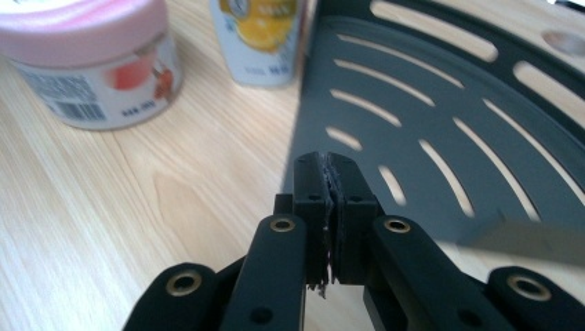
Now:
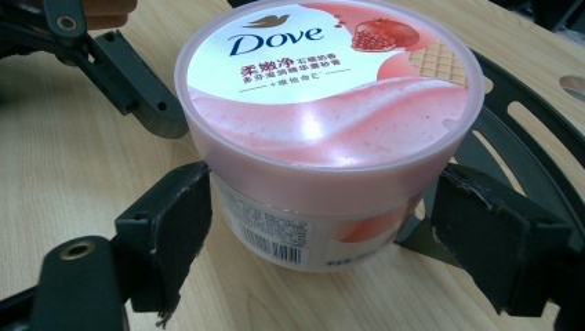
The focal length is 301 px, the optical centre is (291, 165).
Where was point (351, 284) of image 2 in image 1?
hidden
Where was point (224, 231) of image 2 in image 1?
hidden
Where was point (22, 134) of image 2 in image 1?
out of view
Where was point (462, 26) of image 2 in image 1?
out of view
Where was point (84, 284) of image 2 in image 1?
on the gripper
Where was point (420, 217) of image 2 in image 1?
[465, 210]
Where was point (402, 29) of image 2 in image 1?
out of view
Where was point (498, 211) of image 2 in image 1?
on the gripper
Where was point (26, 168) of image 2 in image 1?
out of view
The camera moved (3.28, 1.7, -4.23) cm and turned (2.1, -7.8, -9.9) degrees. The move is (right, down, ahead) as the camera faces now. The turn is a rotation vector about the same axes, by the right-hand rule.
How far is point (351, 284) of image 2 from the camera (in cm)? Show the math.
In image 1: hidden, so can't triangulate
Depth ~ 17.5 cm
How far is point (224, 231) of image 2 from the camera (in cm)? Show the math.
In image 1: hidden, so can't triangulate
Depth ~ 19.0 cm
